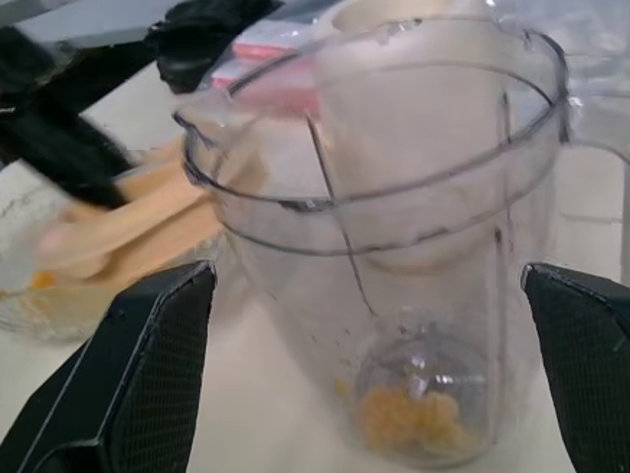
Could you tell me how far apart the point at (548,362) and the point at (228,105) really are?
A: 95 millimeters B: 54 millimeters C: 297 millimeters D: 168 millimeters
D
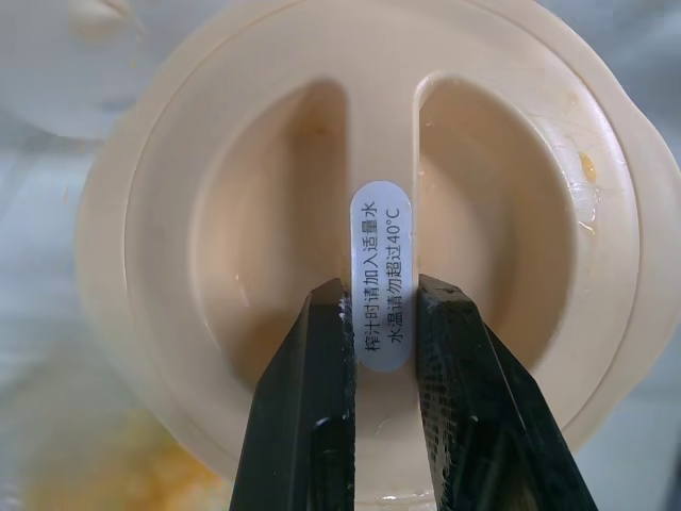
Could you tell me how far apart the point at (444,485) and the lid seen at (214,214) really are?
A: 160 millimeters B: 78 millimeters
B
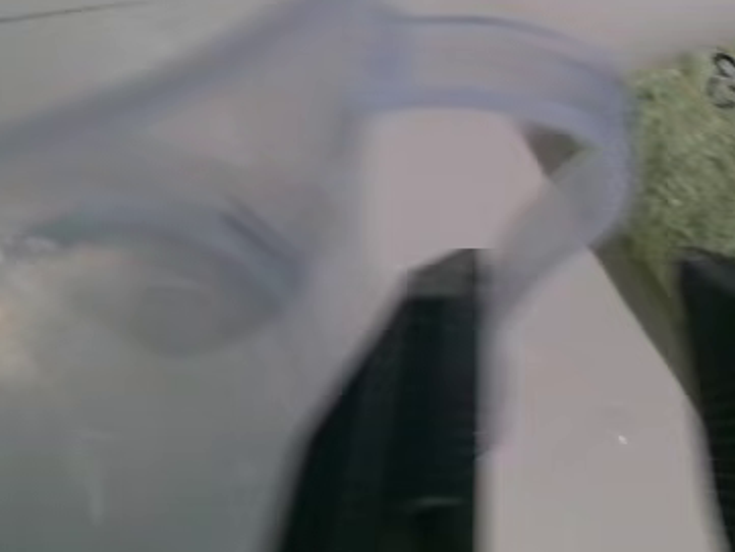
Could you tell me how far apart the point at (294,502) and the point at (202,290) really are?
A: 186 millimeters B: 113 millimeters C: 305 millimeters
B
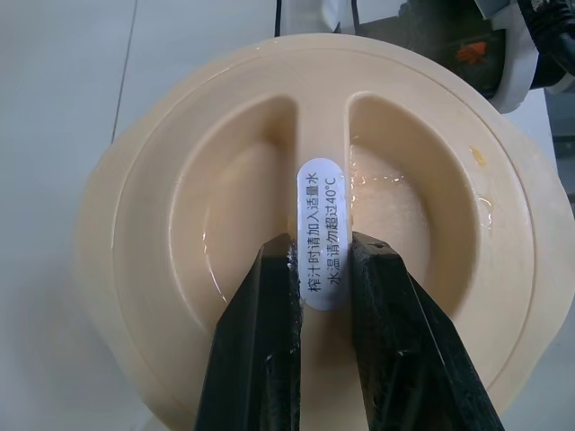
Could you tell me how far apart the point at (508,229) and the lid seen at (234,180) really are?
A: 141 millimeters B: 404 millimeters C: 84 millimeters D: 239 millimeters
C
